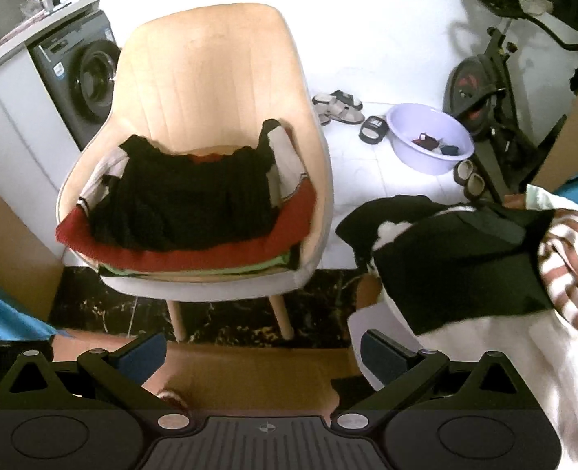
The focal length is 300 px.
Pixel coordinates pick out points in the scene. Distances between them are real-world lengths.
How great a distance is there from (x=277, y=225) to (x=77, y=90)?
4.398 feet

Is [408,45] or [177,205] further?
[408,45]

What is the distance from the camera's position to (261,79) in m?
0.656

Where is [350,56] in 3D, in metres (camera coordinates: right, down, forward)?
(0.376, -1.047, 1.556)

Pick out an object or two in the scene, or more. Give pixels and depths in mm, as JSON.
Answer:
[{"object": "lilac basin", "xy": [429, 143], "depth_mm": 1512}, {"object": "exercise bike", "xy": [490, 94], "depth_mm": 1134}, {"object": "washing machine", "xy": [78, 78], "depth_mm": 1084}]

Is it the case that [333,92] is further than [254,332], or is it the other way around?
[333,92]

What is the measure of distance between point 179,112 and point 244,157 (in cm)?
24.4

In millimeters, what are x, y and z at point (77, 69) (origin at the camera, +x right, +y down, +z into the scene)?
(-991, -840, 1072)

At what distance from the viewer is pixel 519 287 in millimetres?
279

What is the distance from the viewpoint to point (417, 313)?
35.8 centimetres

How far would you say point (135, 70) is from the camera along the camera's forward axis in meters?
0.632

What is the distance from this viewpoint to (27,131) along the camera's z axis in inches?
34.67

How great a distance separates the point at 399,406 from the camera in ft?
0.201

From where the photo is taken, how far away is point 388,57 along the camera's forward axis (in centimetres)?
153.6

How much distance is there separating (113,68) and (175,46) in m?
1.120

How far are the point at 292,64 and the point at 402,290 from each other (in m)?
0.550

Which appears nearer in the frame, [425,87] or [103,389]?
[103,389]

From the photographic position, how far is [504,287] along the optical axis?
0.960 feet
